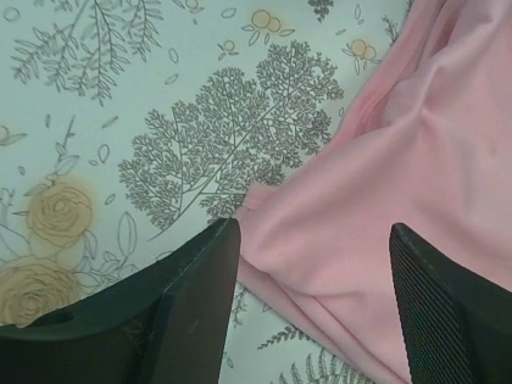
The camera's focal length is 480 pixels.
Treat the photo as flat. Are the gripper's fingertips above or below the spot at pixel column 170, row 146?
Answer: In the photo, the gripper's fingertips are below the spot at pixel column 170, row 146.
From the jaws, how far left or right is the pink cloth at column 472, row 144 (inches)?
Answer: Looks like 3.6 inches right.
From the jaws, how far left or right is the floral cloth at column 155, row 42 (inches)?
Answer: Looks like 3.1 inches left.
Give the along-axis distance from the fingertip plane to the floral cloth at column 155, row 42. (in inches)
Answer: 4.8 inches or so.
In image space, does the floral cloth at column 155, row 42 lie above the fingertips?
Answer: Yes.
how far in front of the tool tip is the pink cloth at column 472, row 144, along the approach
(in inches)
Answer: 4.2 inches in the pointing direction.
